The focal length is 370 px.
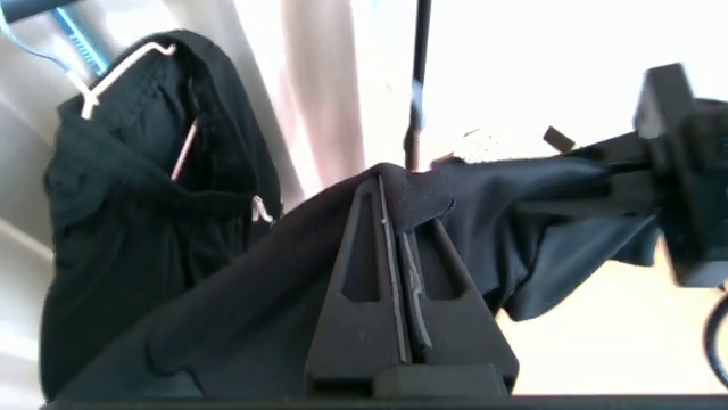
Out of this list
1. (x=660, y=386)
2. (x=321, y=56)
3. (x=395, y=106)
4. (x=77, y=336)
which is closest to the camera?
(x=77, y=336)

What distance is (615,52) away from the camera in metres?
1.21

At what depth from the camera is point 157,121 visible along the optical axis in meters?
0.38

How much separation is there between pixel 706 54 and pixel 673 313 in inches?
32.30

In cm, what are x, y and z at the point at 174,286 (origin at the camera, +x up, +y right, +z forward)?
(-7.3, -16.7, 33.0)

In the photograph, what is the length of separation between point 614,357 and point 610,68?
95.8 centimetres

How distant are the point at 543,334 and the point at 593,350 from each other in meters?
0.16

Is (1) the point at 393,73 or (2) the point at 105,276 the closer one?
(2) the point at 105,276

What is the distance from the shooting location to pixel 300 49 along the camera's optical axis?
1.910 ft

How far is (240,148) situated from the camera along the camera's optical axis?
0.43 m

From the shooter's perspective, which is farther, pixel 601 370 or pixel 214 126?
pixel 601 370

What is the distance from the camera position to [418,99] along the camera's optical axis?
1.836 feet

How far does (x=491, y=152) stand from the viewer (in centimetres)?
140.2

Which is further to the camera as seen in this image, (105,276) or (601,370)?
(601,370)

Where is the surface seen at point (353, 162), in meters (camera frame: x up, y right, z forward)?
(0.104, -0.019, 0.909)

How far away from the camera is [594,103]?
4.500 feet

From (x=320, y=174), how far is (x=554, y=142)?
3.262 feet

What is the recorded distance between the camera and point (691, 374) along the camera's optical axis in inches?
44.72

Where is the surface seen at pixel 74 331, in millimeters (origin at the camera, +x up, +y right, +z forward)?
(-92, -206, 265)

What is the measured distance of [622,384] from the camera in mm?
1130

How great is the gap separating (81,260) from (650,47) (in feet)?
4.87

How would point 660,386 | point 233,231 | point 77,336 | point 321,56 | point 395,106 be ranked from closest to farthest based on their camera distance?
1. point 77,336
2. point 233,231
3. point 321,56
4. point 395,106
5. point 660,386

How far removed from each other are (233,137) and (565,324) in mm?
1261
